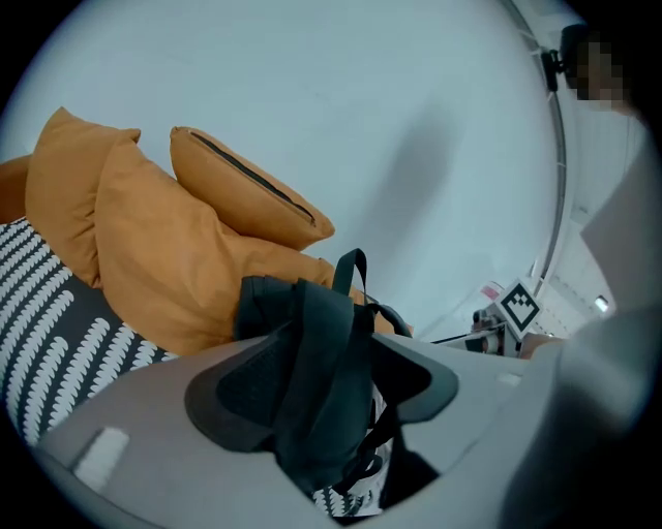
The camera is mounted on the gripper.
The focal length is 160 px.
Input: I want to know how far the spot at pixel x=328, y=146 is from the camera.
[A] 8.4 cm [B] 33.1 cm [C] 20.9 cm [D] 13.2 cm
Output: [B] 33.1 cm
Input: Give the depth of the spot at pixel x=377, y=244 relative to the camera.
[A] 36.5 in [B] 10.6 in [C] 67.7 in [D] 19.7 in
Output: [D] 19.7 in
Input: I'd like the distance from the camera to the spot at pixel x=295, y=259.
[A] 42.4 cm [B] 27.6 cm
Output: [B] 27.6 cm
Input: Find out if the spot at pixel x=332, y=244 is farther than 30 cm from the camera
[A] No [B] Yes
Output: [B] Yes
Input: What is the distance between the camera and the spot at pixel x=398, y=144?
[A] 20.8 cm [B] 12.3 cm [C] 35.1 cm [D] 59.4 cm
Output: [C] 35.1 cm
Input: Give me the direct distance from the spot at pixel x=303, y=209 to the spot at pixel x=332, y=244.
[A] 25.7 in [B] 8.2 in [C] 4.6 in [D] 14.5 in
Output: [B] 8.2 in
